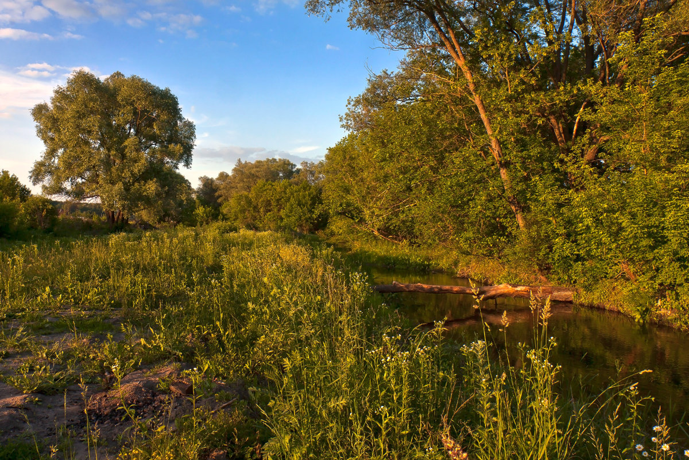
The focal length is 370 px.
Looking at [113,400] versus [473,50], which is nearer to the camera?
[113,400]

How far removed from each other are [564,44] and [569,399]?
1485 centimetres

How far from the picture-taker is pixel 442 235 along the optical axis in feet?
57.0

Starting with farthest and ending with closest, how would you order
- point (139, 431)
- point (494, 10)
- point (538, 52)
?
point (494, 10)
point (538, 52)
point (139, 431)

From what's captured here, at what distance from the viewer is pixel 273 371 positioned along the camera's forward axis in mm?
4000

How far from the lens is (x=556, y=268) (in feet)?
40.6

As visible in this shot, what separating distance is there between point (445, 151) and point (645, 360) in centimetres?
1237

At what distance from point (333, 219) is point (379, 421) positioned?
24.7m

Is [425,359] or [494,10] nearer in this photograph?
[425,359]

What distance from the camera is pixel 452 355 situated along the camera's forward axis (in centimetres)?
565

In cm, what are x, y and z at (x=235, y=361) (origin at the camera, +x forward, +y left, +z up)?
(436, 128, -155)

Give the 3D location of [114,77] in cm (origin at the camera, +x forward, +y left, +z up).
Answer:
(2631, 1630, 1081)

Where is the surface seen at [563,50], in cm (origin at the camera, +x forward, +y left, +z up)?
(1555, -917, 749)

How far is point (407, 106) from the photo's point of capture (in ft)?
59.2

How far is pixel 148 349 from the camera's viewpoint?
4.45 m

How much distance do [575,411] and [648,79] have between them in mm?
11672

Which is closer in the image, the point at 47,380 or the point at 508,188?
the point at 47,380

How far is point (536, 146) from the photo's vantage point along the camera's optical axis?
44.7 feet

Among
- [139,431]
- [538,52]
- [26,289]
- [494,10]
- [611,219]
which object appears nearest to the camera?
[139,431]

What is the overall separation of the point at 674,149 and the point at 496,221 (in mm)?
6628

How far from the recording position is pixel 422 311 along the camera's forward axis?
1030 centimetres

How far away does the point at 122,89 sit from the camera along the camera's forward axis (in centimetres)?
2497

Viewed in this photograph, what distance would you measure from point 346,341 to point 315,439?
133cm
